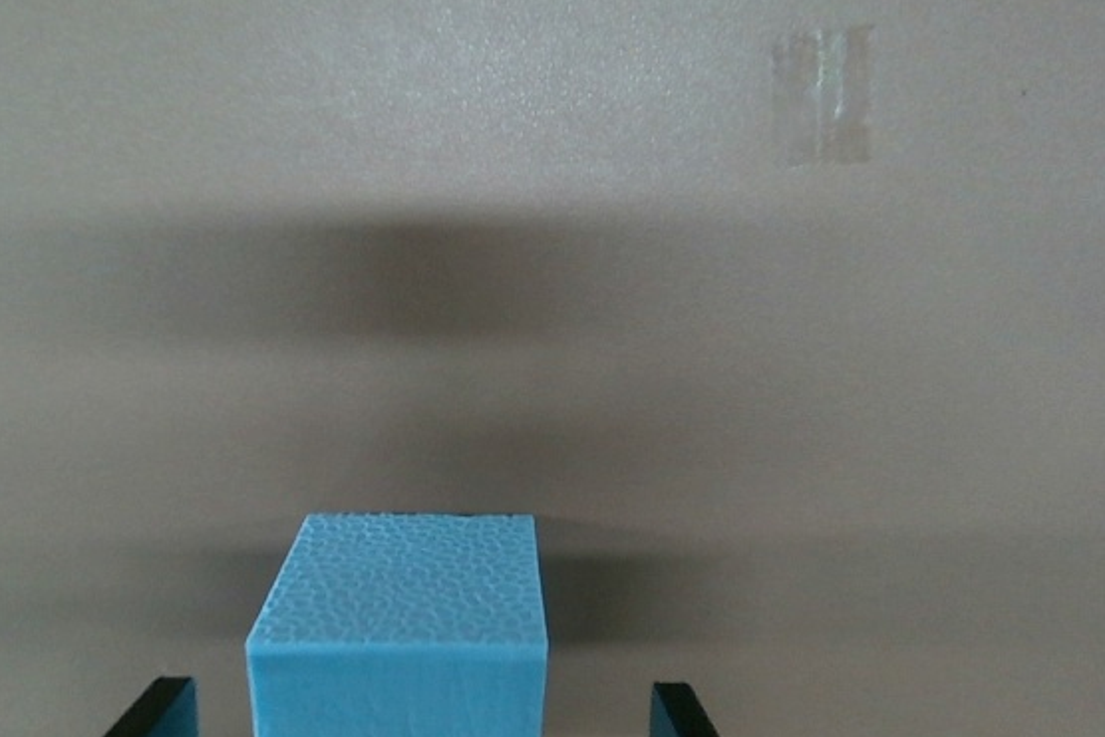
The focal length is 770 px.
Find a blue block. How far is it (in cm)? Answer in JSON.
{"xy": [396, 640], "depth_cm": 15.4}
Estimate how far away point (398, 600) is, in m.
0.168
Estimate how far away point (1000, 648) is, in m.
0.219
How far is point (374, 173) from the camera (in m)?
0.183
